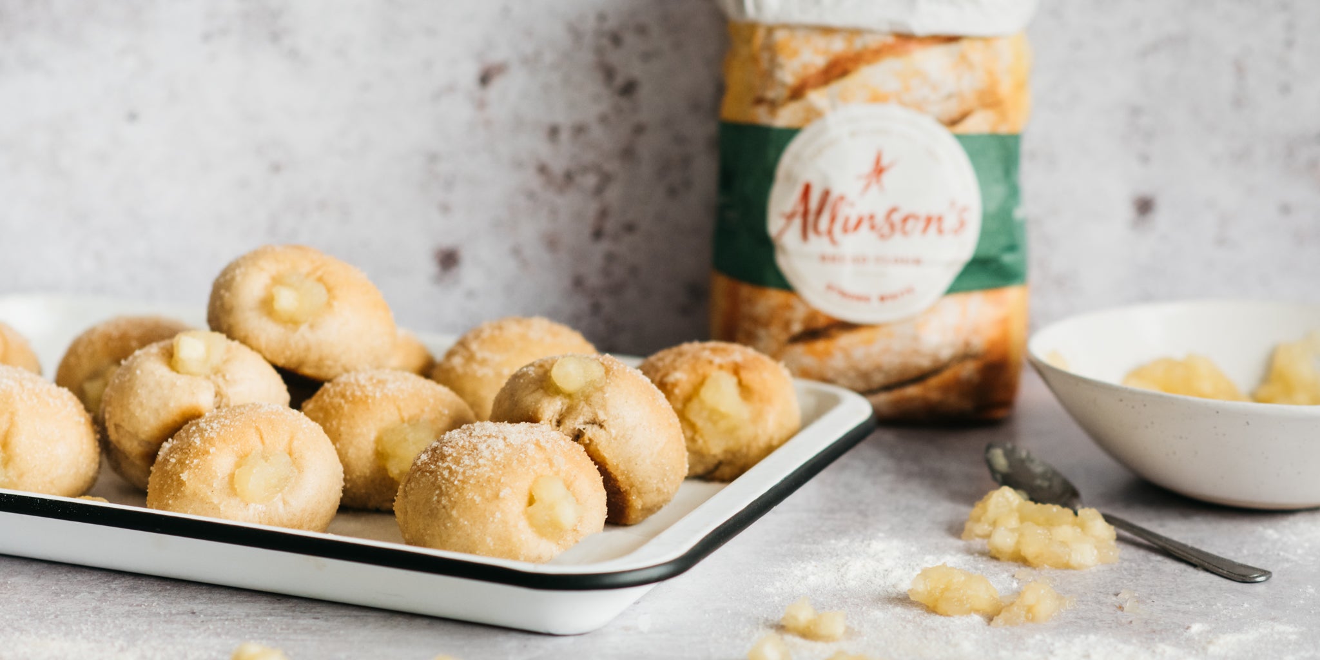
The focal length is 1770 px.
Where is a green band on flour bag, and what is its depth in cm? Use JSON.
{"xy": [759, 180], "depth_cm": 68.6}
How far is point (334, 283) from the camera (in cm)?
59.1
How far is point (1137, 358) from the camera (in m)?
0.677
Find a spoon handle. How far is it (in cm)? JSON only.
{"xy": [1192, 553], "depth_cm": 55.6}
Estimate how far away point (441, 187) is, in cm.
78.7
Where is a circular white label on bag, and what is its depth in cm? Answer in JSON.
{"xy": [874, 213], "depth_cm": 66.9}
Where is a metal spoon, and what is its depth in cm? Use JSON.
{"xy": [1068, 495], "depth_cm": 60.3}
